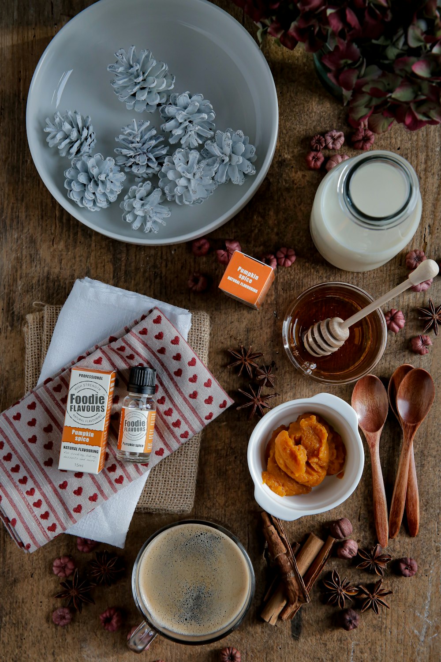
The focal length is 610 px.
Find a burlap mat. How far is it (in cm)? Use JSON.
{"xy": [174, 467], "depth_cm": 44.0}
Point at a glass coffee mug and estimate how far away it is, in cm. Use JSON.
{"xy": [191, 584], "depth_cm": 42.1}
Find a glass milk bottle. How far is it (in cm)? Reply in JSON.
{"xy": [365, 211], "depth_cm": 37.8}
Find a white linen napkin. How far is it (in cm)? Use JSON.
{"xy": [82, 335], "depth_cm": 43.2}
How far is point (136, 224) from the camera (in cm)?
41.7
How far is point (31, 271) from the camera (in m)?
0.457
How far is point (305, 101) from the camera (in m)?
0.447
